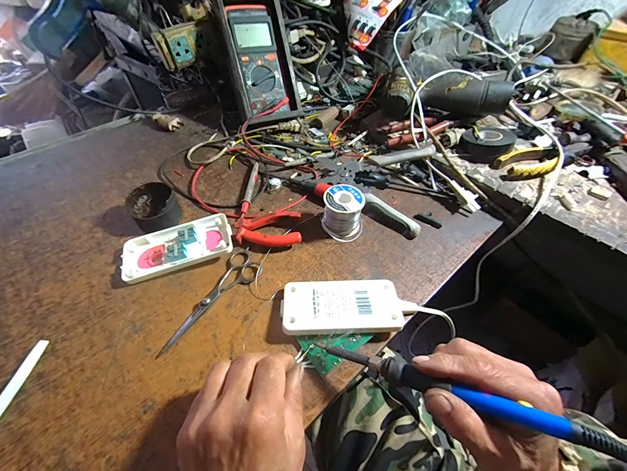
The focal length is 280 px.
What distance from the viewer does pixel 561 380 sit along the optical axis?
79.3cm

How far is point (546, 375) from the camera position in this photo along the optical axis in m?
0.90

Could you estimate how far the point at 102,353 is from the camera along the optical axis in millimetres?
277

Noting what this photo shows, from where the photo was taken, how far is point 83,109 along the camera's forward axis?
148.1 cm

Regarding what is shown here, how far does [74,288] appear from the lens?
1.047ft

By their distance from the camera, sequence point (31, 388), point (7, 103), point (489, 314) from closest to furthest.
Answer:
point (31, 388), point (489, 314), point (7, 103)

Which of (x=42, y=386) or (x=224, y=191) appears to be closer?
(x=42, y=386)

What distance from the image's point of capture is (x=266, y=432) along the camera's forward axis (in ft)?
0.59

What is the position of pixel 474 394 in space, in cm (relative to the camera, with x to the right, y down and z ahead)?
(11.6, 11.4, 20.1)

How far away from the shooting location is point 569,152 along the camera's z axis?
42.9 cm

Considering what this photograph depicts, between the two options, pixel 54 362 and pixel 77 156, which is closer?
pixel 54 362

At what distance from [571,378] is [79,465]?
104.4cm

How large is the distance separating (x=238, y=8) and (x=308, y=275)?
1.495ft

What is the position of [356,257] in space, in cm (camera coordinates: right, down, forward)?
(5.5, 2.9, 35.7)

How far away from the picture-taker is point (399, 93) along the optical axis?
446 millimetres

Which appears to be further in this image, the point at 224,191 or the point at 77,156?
the point at 77,156

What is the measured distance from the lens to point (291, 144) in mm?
492

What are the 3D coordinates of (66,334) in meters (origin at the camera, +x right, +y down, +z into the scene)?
(-0.253, 0.102, 0.287)

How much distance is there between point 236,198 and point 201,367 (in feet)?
0.77

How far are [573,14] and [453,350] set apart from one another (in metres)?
0.98

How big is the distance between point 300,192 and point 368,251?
142 mm

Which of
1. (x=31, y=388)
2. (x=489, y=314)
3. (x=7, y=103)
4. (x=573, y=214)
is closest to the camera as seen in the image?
(x=31, y=388)

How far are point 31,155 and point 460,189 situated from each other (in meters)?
0.69
